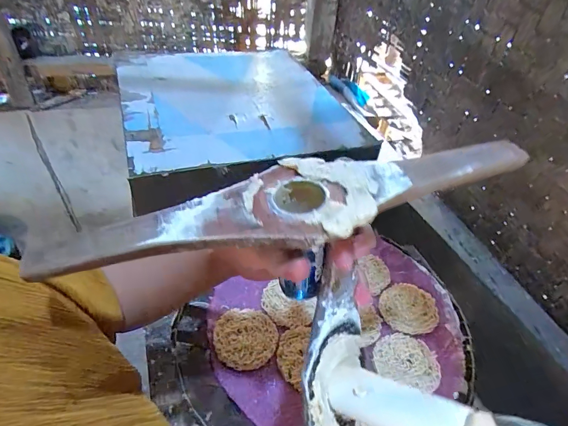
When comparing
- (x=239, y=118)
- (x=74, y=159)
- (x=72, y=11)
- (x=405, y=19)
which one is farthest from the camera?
(x=74, y=159)

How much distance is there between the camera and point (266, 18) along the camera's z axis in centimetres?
128.9

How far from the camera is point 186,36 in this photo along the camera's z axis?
1.301 metres

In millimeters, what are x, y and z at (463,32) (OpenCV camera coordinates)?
(380, -382, 764)

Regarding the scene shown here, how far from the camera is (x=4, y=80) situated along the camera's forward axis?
3.611 ft

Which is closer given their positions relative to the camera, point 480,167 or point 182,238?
point 182,238

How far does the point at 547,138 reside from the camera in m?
0.609

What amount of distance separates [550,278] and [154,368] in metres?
0.730

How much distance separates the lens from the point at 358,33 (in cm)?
124.7

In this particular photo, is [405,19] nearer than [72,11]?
Yes

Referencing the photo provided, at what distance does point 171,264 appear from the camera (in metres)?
0.300

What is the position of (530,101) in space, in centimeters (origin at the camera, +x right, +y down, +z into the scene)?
(43.4, -19.6, 63.3)

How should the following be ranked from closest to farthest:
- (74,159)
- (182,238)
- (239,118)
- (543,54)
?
(182,238) < (543,54) < (239,118) < (74,159)

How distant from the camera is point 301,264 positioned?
0.221m

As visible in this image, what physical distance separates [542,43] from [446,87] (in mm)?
264

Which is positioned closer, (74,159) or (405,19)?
(405,19)

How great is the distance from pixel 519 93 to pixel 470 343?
466mm

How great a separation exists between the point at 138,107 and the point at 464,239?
0.793 meters

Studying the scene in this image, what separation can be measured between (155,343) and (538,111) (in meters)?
0.786

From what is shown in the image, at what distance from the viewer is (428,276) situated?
21.84 inches

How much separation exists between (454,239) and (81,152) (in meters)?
1.211

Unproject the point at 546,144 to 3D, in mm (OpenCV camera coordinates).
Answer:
(448, -118, 614)

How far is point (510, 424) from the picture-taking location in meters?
0.458
